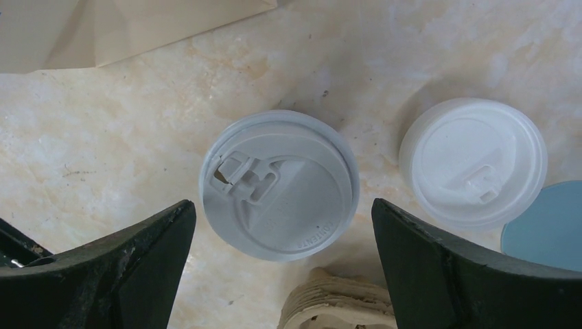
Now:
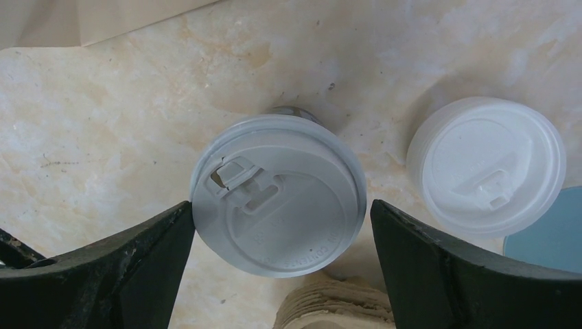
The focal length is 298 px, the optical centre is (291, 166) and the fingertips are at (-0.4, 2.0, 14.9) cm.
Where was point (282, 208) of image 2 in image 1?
[284, 192]
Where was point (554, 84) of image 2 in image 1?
[535, 84]
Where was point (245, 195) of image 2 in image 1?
[248, 187]
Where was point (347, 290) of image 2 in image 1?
[347, 285]
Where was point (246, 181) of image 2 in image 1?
[245, 174]
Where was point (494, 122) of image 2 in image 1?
[478, 121]
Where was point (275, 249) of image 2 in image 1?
[284, 232]
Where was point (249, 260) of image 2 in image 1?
[261, 246]
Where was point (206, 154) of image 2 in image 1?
[208, 158]
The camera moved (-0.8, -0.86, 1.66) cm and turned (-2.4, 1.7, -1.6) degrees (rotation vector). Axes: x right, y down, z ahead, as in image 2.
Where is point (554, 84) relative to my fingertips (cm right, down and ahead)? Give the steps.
Same point in image 1: (535, 84)
Lens distortion: small
With the camera's turn undone = (535, 84) rotated by (2.4, -1.7, 1.6) degrees = (526, 79)
Shift in x = 526 - 554 = -28 px
Pixels from centre = 526 - 291 = 235 px
Depth = (focal length * move right - pixels from centre * move ahead) / shift = (298 * (-0.8) - 235 * 1.66) / (-28) = (-238.4 - 390.1) / (-28) = -628.5 / (-28) = 22.4 cm
Right of the camera: about 20.1 cm
Down from the camera: about -6.3 cm
Offset = (right, down, depth) - fingertips = (20.1, -6.3, 22.4) - (-0.4, 2.0, 14.9) = (20.5, -8.3, 7.5) cm
Between the fingers? no
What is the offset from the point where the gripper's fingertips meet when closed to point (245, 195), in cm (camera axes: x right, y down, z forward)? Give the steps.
Same point in image 1: (248, 187)
Lens distortion: small
With the camera's turn undone = (248, 187) rotated by (2.4, -1.7, 1.6) degrees = (239, 173)
Shift in y = 173 - 195 = -22 px
Pixels from centre = 173 - 166 = 7 px
Depth = (focal length * move down - pixels from centre * move ahead) / shift = (298 * (-0.86) - 7 * 1.66) / (-22) = (-256.28 - 11.62) / (-22) = -267.9 / (-22) = 12.2 cm
Right of the camera = (x - centre x) * depth / focal length = (245 - 291) * 12.2 / 298 = -1.9 cm
Down from the camera = (y - centre y) * depth / focal length = (195 - 166) * 12.2 / 298 = 1.2 cm
Offset = (right, down, depth) - fingertips = (-1.9, 1.2, 12.2) - (-0.4, 2.0, 14.9) = (-1.5, -0.8, -2.7) cm
Between the fingers? no
